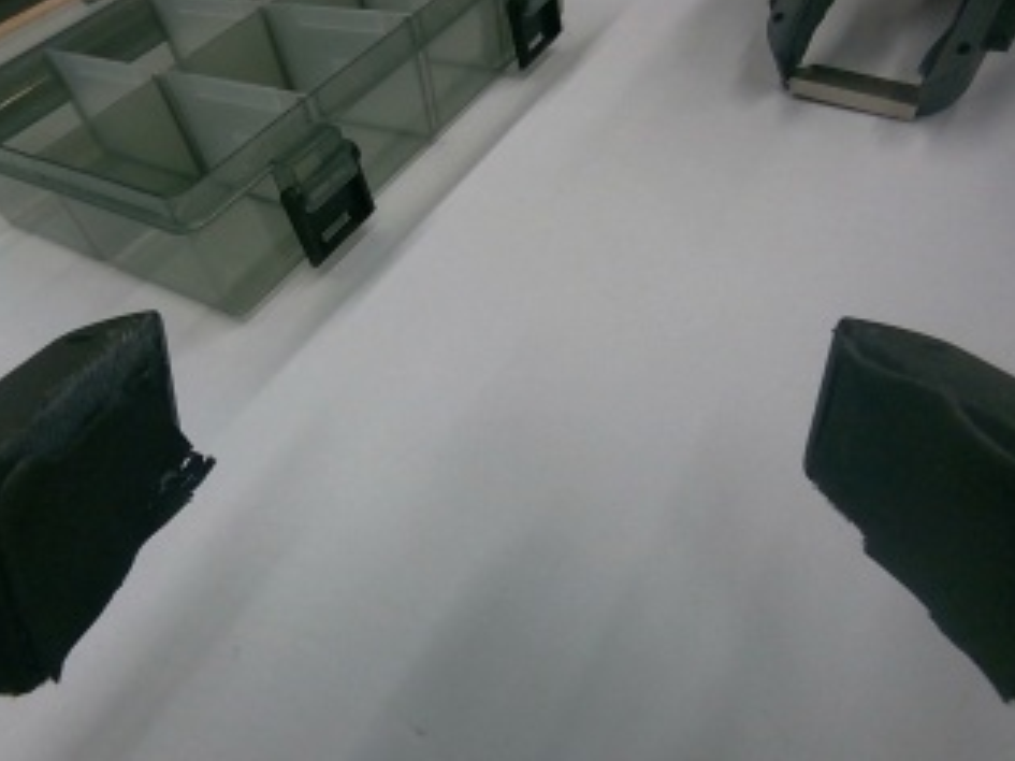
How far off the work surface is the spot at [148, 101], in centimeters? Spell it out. Four centimetres
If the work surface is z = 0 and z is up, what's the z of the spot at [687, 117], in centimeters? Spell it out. Zero centimetres
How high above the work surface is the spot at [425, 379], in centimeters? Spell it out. Zero centimetres
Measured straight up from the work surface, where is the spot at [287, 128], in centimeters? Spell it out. Four centimetres
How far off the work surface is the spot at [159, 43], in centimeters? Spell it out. Three centimetres
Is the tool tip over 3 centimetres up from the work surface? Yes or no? Yes
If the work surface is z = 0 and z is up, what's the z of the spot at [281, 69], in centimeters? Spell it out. Two centimetres
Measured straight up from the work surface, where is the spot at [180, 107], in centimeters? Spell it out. Three centimetres
